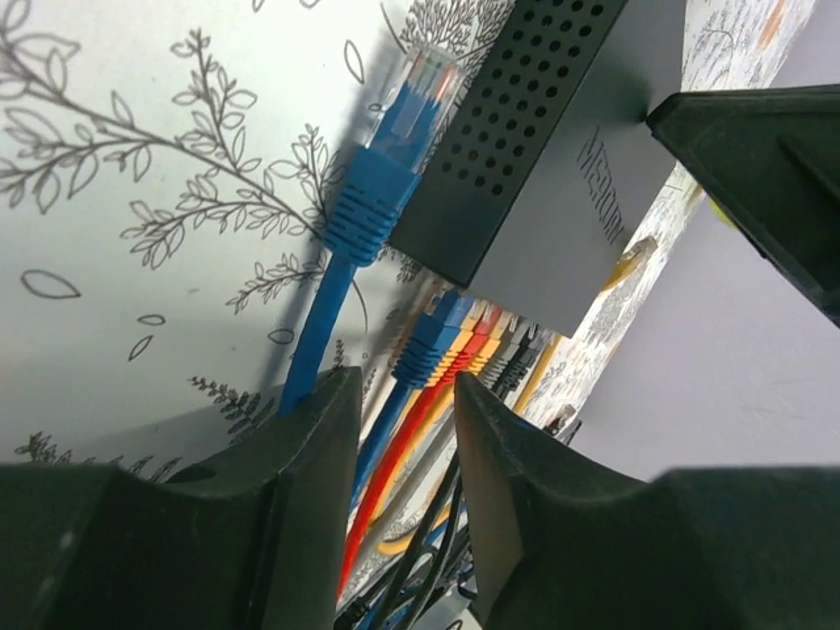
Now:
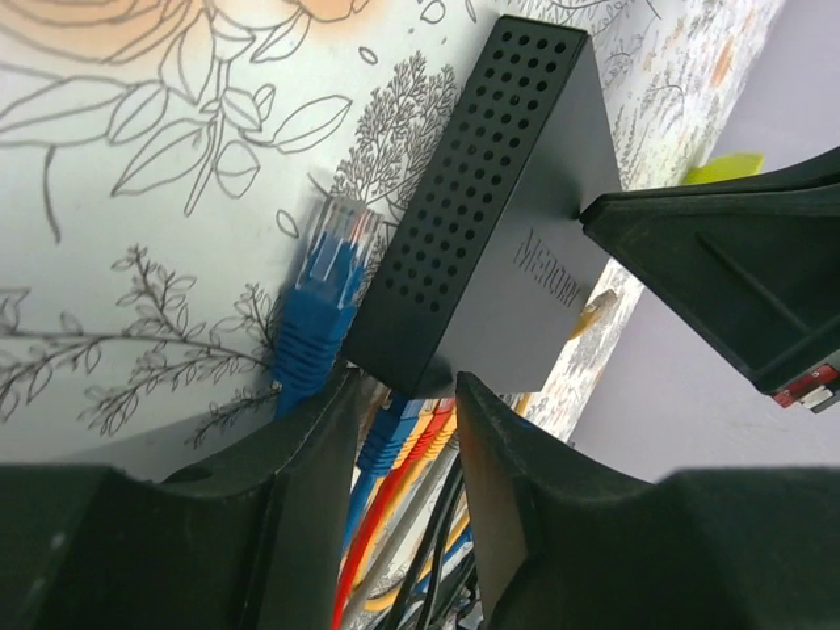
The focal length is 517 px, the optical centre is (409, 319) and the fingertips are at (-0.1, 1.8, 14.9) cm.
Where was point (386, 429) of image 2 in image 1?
[429, 334]
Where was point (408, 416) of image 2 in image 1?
[452, 324]
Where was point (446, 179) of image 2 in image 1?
[516, 54]
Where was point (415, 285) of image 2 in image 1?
[475, 168]
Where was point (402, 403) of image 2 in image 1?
[448, 306]
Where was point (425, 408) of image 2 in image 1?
[471, 316]
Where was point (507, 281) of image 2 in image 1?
[566, 185]
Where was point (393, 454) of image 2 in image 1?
[432, 366]
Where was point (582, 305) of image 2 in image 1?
[620, 251]
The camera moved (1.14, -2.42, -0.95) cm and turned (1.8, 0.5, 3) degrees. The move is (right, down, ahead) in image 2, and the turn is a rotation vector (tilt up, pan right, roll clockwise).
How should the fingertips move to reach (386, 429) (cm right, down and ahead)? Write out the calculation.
Match in image 1: (429, 334)
Lens distortion: small
With the camera's turn undone = (429, 334) rotated by (-1.8, -0.5, -3) degrees = (426, 349)
Disparity in y = 349 - 429 = -80 px
Pixels from centre = 349 - 319 = 30 px
Depth = (focal length × move down - pixels from centre × move ahead) / disparity = (517 × (-2.42) - 30 × (-0.95)) / (-80) = (-1251.14 - (-28.5)) / (-80) = -1222.64 / (-80) = 15.3 cm
Right of the camera = (x - centre x) × depth / focal length = (386 - 409) × 15.3 / 517 = -0.7 cm
Down from the camera = (y - centre y) × depth / focal length = (429 - 319) × 15.3 / 517 = 3.3 cm
Offset = (right, down, depth) - fingertips = (-0.7, 3.3, 15.3) - (-0.1, 1.8, 14.9) = (-0.6, 1.5, 0.4) cm
Between the fingers? maybe
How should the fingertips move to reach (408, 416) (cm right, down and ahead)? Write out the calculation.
Match in image 1: (452, 324)
Lens distortion: small
With the camera's turn undone = (452, 324) rotated by (-1.8, -0.5, -3) degrees = (448, 338)
Disparity in y = 338 - 416 = -78 px
Pixels from centre = 338 - 319 = 19 px
Depth = (focal length × move down - pixels from centre × move ahead) / disparity = (517 × (-2.42) - 19 × (-0.95)) / (-78) = (-1251.14 - (-18.05)) / (-78) = -1233.09 / (-78) = 15.8 cm
Right of the camera = (x - centre x) × depth / focal length = (408 - 409) × 15.8 / 517 = 0.0 cm
Down from the camera = (y - centre y) × depth / focal length = (416 - 319) × 15.8 / 517 = 3.0 cm
Offset = (right, down, depth) - fingertips = (0.0, 3.0, 15.8) - (-0.1, 1.8, 14.9) = (0.1, 1.2, 0.9) cm
Between the fingers? maybe
